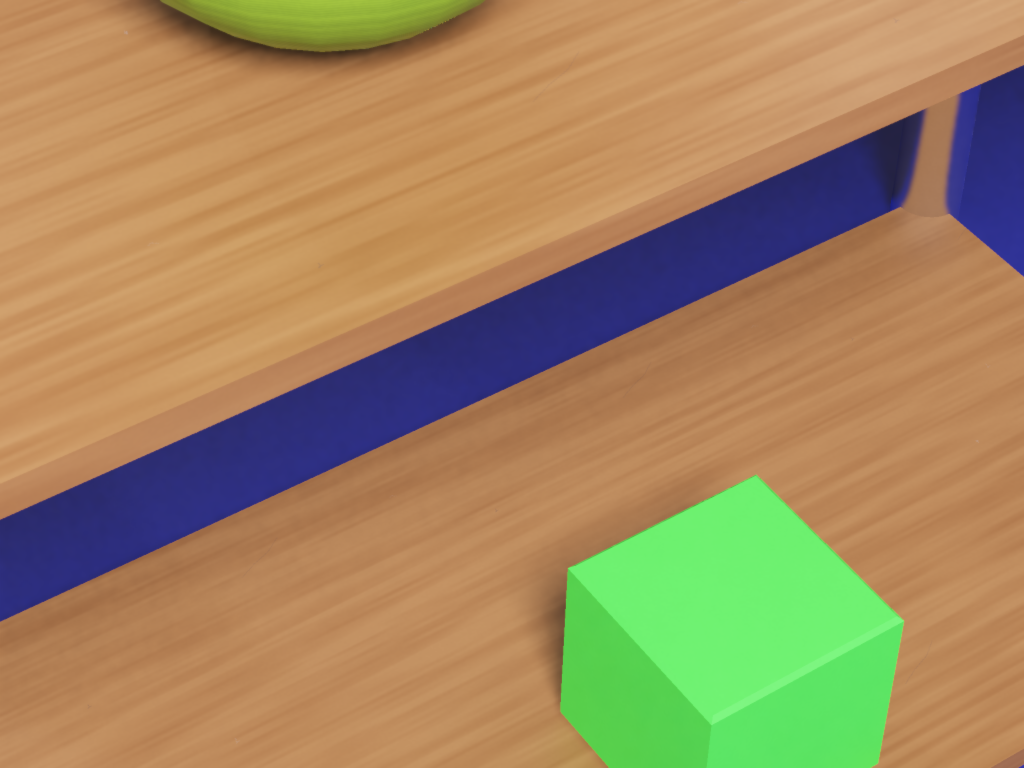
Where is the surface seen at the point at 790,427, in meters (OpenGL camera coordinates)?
(0.067, -0.010, -0.674)

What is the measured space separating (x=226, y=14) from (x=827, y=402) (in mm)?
301

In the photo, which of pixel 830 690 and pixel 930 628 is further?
pixel 930 628

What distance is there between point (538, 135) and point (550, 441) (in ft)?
0.828

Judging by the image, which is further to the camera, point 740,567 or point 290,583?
point 290,583

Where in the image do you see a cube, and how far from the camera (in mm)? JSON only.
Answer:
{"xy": [727, 644], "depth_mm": 561}

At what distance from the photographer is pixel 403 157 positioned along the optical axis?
0.417 meters

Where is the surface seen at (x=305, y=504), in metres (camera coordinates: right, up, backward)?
(-0.048, -0.028, -0.653)

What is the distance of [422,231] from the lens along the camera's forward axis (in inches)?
15.97

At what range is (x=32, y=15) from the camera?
0.440 m

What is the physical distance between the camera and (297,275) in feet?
1.307

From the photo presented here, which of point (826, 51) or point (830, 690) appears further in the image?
point (830, 690)

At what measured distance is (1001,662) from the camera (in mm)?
623

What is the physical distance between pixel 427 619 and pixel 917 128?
0.620 feet

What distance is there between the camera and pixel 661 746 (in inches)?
22.51

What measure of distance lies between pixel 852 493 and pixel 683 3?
0.773 feet

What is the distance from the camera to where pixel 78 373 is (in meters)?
0.383

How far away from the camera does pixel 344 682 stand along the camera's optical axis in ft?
2.018
